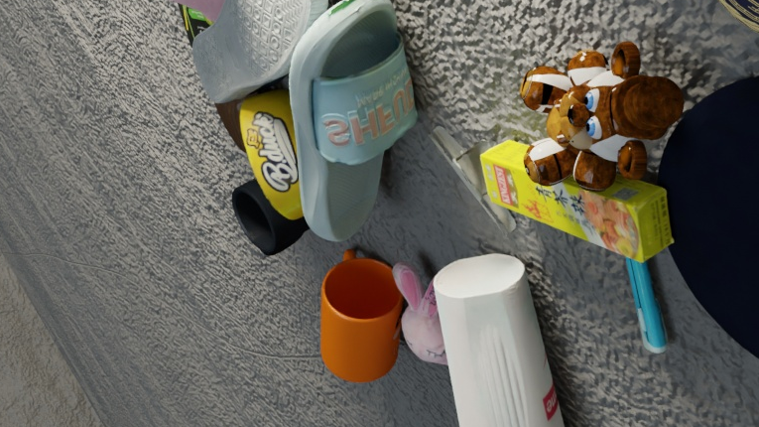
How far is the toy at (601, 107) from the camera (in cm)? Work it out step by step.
Edge pixels: (522, 99), (684, 99)
Actual size ≈ 9.5 cm
Size in the image = 684 - 522 = 162 px
Focal length ≈ 910 px
Distance from the camera = focal length · actual size / size in the image = 910 · 9.5 / 162 = 53.4 cm
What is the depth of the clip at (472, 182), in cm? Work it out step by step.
Edge pixels: (438, 125), (512, 231)
Actual size ≈ 9.8 cm
Size in the image = √((512 - 438)² + (231 - 125)²) = 129 px
Distance from the camera = focal length · actual size / size in the image = 910 · 9.8 / 129 = 69.1 cm
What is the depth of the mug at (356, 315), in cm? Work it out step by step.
Edge pixels: (353, 248), (353, 383)
Actual size ≈ 13.1 cm
Size in the image = 383 - 248 = 135 px
Distance from the camera = focal length · actual size / size in the image = 910 · 13.1 / 135 = 88.3 cm
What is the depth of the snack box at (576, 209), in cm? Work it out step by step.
Edge pixels: (480, 157), (672, 233)
Actual size ≈ 13.7 cm
Size in the image = √((672 - 480)² + (233 - 157)²) = 206 px
Distance from the camera = focal length · actual size / size in the image = 910 · 13.7 / 206 = 60.5 cm
